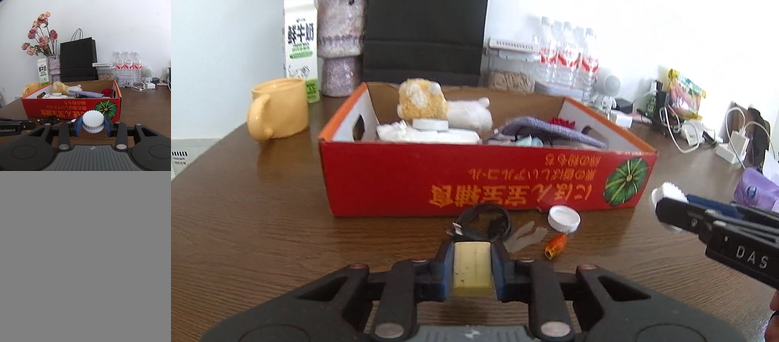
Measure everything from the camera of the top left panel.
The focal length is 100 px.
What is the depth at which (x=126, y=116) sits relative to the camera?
0.257 metres

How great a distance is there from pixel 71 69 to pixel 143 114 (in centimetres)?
53.9

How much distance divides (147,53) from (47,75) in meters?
0.758

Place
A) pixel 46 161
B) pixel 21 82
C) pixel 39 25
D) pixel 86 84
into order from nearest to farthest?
pixel 46 161
pixel 86 84
pixel 39 25
pixel 21 82

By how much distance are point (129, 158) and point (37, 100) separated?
0.947ft

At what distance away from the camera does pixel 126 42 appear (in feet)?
2.004

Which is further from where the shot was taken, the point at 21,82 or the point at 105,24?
the point at 21,82

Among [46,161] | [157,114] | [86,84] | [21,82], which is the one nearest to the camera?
[46,161]

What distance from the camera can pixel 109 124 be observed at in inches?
3.82

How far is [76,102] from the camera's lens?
24.4cm

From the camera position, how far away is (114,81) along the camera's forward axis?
400mm

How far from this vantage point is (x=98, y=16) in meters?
0.618

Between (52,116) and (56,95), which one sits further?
(56,95)

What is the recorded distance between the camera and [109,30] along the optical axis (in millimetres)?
625

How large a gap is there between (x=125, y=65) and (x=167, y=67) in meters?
0.363

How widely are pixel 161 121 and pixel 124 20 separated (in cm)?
69.7

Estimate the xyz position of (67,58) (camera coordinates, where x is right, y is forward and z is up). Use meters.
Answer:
(-0.128, 0.665, 0.194)

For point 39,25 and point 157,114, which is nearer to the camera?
point 157,114

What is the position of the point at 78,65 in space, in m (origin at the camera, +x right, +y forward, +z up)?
(-0.048, 0.648, 0.136)

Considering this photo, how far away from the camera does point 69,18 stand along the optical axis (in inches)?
26.85

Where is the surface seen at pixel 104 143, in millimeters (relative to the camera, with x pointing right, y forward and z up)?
(38, 170, -118)

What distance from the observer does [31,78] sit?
3.139 feet

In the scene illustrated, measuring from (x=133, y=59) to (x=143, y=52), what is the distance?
10.2 cm
